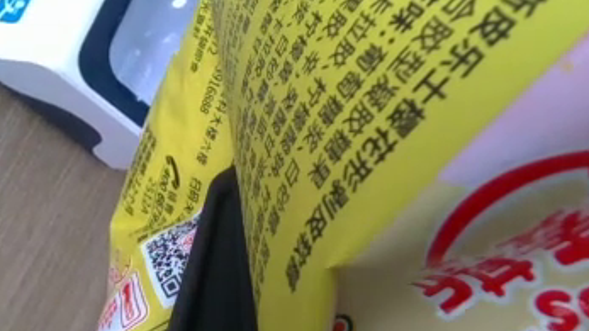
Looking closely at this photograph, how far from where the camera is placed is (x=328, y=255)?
6.2 centimetres

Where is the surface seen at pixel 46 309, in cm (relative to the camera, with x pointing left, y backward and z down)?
(13.1, -27.2, 7.5)

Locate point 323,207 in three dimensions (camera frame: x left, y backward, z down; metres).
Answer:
(-0.003, -0.063, 0.005)

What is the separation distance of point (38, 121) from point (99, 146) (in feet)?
0.102

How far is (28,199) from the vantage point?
251 millimetres

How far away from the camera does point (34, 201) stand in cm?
25.5

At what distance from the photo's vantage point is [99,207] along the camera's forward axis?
29.7 cm

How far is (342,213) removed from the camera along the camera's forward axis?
2.42 inches

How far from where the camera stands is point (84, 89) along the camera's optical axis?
207mm

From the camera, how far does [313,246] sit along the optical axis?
0.064m

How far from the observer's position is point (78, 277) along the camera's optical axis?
0.290 metres

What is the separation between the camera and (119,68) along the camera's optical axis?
219 mm

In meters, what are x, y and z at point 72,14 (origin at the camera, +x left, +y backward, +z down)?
(0.081, -0.197, -0.055)
